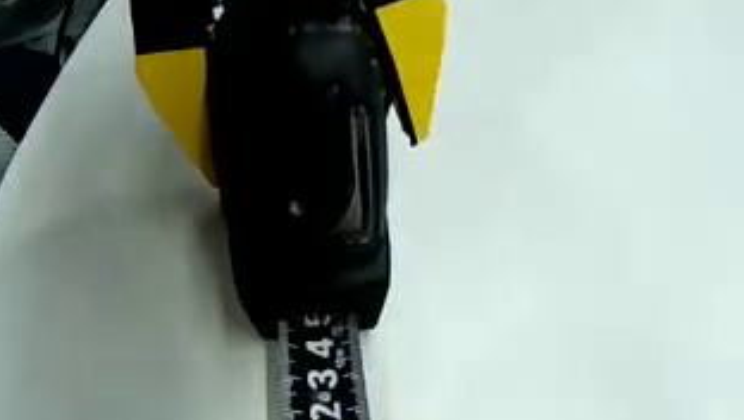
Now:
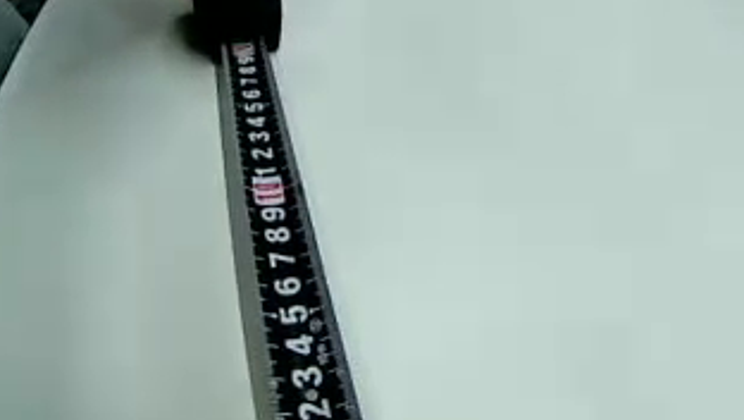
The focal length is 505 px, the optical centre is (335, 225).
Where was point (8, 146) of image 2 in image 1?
out of view
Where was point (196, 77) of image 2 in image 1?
[244, 360]
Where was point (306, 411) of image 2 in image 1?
moved
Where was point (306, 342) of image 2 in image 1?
moved
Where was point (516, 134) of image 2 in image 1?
out of view
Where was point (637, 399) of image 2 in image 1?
out of view
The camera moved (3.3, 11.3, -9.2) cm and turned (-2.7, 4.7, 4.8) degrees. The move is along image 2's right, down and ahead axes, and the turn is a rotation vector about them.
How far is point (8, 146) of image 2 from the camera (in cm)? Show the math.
In image 1: out of view, so can't triangulate
Depth ≈ 21.8 cm
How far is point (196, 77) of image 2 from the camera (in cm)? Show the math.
In image 1: (244, 360)
Lens distortion: too large to triangulate
Depth ≈ 24.2 cm
